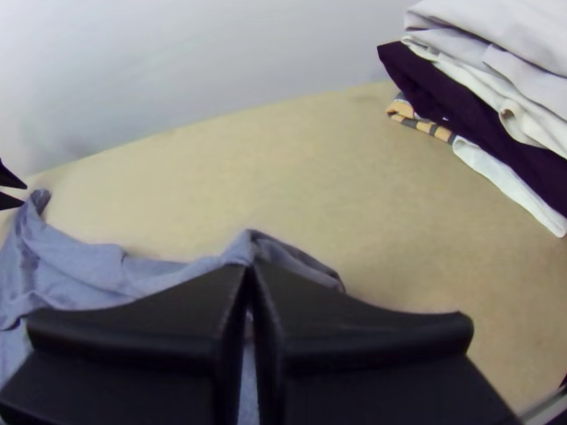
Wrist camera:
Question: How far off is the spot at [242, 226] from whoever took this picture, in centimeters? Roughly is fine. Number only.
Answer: 28

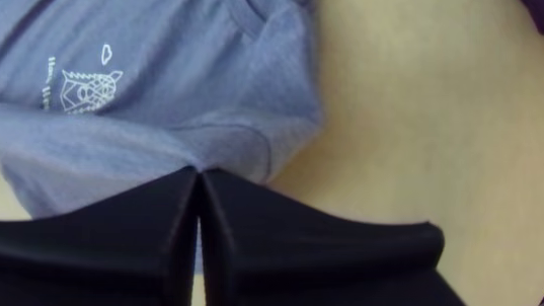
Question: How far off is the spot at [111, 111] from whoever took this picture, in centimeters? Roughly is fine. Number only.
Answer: 24

